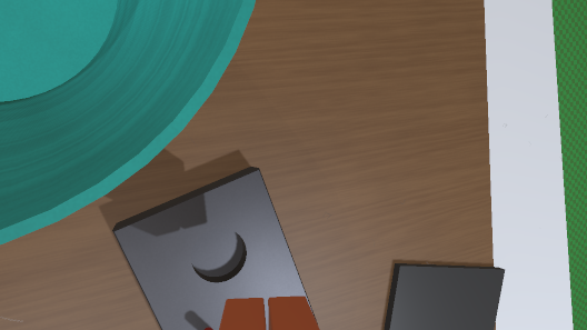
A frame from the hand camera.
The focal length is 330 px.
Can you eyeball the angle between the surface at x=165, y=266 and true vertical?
approx. 90°
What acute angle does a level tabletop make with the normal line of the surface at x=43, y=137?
approx. 32°
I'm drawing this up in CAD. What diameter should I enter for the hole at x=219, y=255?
approx. 21 mm
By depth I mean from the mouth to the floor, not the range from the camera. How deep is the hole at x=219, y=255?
approx. 6 mm
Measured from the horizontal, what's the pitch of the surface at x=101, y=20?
approx. 0°
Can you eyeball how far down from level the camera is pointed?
approx. 67°
